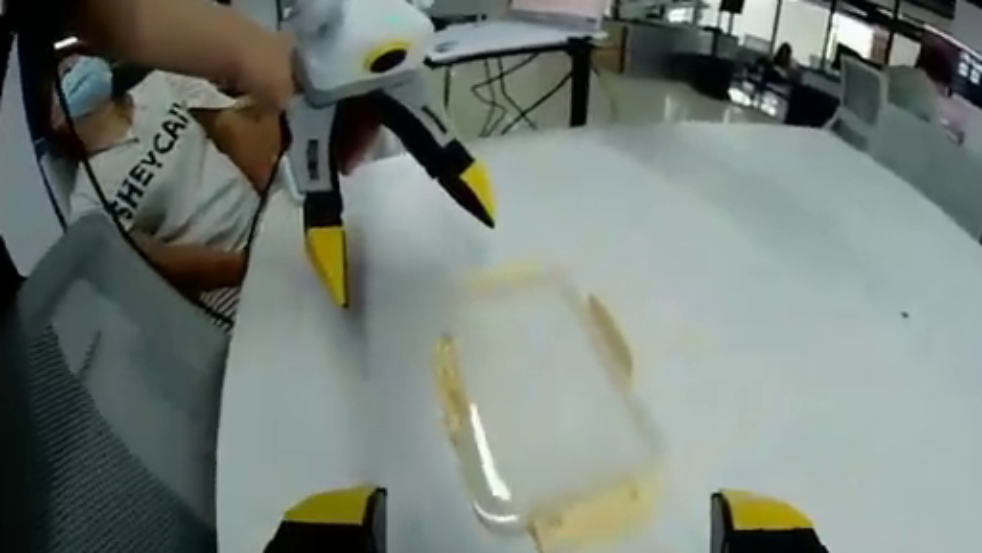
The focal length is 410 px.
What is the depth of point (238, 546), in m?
0.15
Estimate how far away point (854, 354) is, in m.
0.26
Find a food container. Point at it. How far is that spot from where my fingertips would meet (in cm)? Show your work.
Where the fingertips would meet: at (573, 484), depth ≈ 12.8 cm
Food container: at (555, 444), depth ≈ 21.2 cm
Ahead = object depth - fingertip depth = 21.2 - 12.8 = 8.4 cm
Right of the fingertips ≈ -0.3 cm
Down from the fingertips ≈ 1.3 cm
Distance = √(ahead² + right² + down²) = √(8.4² + (-0.3)² + 1.3²) = 8.5 cm
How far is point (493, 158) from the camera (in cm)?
48.1
